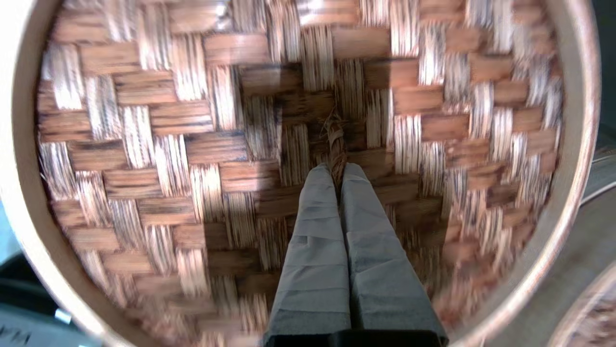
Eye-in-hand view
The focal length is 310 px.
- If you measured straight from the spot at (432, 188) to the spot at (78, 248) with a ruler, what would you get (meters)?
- approximately 0.184 m
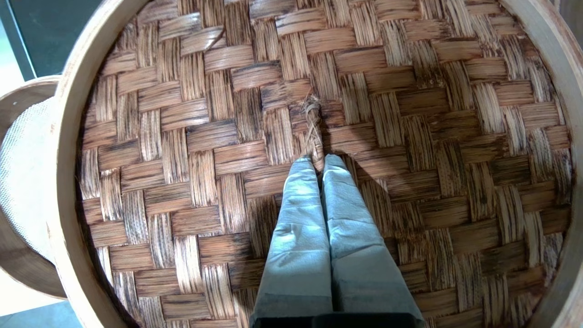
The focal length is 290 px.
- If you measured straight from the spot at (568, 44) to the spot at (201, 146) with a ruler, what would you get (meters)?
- approximately 0.192 m
